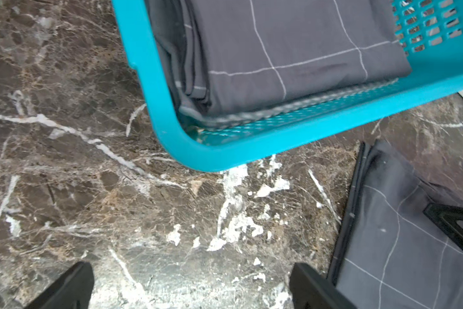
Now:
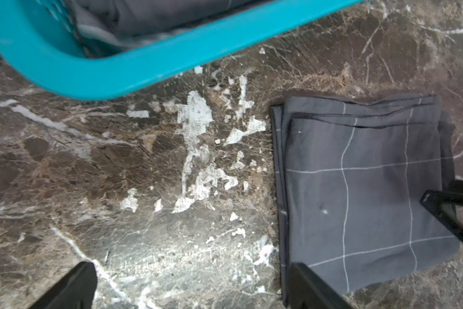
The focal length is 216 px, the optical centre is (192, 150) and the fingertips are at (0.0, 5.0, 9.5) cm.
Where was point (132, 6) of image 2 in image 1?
[221, 100]
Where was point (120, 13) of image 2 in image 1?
[212, 103]
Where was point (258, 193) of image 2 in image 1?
[279, 243]
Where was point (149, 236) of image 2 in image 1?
[186, 268]
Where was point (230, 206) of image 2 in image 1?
[255, 251]
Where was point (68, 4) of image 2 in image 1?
[175, 90]
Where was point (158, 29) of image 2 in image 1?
[232, 113]
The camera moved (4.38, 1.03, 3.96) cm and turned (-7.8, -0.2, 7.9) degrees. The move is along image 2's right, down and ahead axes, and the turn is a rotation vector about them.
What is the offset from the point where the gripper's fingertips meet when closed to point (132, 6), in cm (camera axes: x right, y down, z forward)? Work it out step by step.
Same point in image 1: (221, 100)
Lens distortion: small
Corrected for the turn = (221, 100) rotated by (7.8, 0.2, -7.9) degrees = (213, 64)
Disparity in x = 213 - 132 = 81 px
Pixels from centre = 213 - 192 = 21 px
Depth = (focal length · move right - pixels from centre · move ahead) / disparity = (216 · 4.38 - 21 · 3.96) / 81 = (946.08 - 83.16) / 81 = 862.92 / 81 = 10.7 cm
Right of the camera ≈ -2.9 cm
Down from the camera ≈ -6.7 cm
From the fingertips = (right, down, depth) - fingertips = (-2.9, -6.7, 10.7) - (0.0, 5.0, 9.5) = (-2.9, -11.7, 1.2) cm
Between the fingers? no
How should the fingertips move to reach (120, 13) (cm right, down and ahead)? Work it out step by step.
Same point in image 1: (212, 103)
Lens distortion: small
Corrected for the turn = (212, 103) rotated by (7.8, 0.2, -7.9) degrees = (205, 69)
Disparity in x = 205 - 120 = 85 px
Pixels from centre = 205 - 192 = 13 px
Depth = (focal length · move right - pixels from centre · move ahead) / disparity = (216 · 4.38 - 13 · 3.96) / 85 = (946.08 - 51.48) / 85 = 894.6 / 85 = 10.5 cm
Right of the camera ≈ -3.5 cm
Down from the camera ≈ -6.3 cm
From the fingertips = (right, down, depth) - fingertips = (-3.5, -6.3, 10.5) - (0.0, 5.0, 9.5) = (-3.5, -11.3, 1.0) cm
Between the fingers? no
